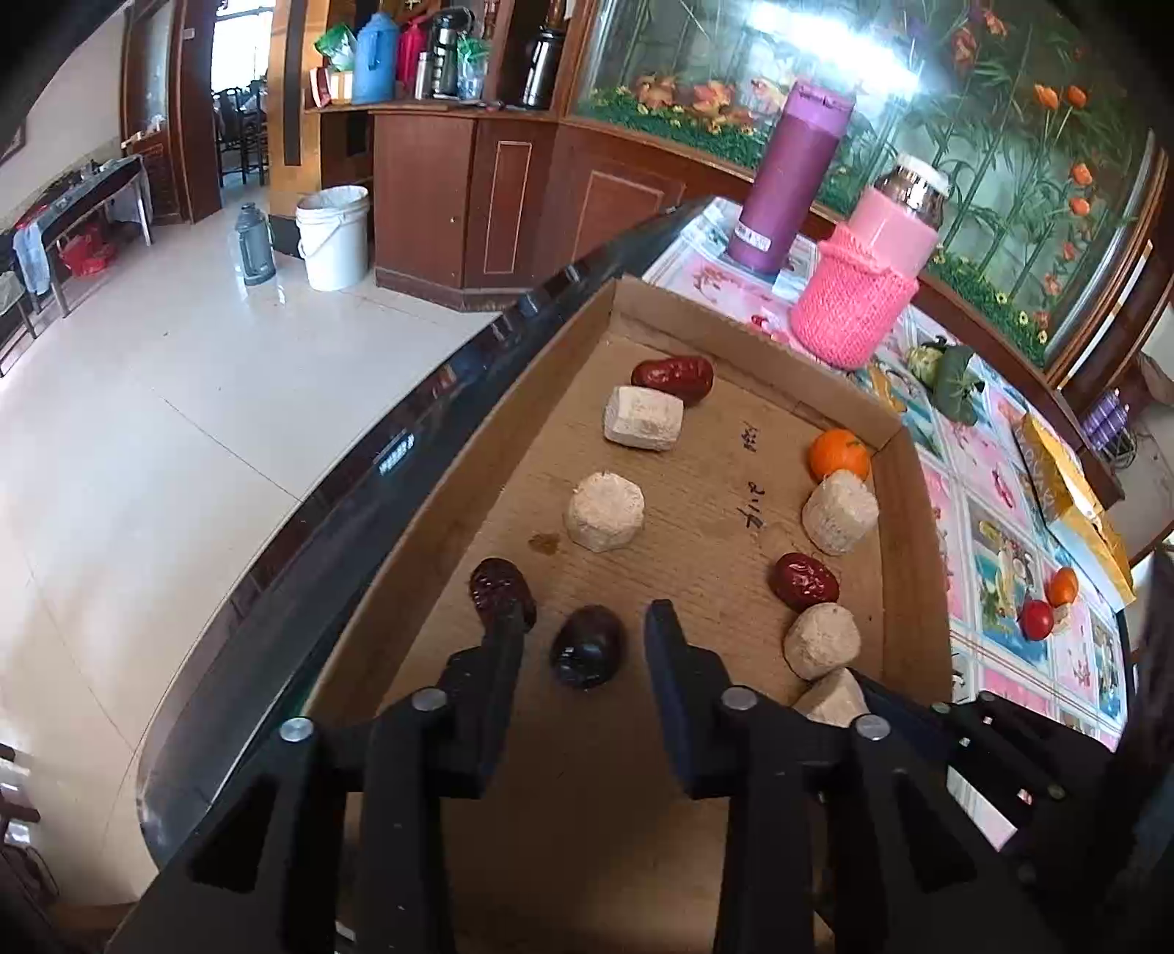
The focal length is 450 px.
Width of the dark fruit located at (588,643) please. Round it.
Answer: 1 in
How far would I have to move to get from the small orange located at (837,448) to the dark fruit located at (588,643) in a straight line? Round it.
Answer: 7 in
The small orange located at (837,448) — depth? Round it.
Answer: 8 in
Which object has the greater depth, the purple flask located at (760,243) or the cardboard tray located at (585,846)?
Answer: the purple flask
